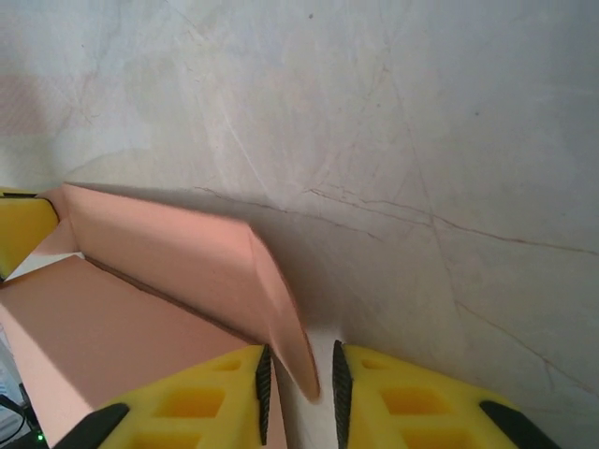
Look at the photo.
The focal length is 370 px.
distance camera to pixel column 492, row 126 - 60 millimetres
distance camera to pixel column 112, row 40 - 122 millimetres
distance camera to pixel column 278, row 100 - 86 millimetres
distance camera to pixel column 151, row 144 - 125 millimetres
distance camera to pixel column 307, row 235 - 92 millimetres
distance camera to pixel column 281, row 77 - 83 millimetres
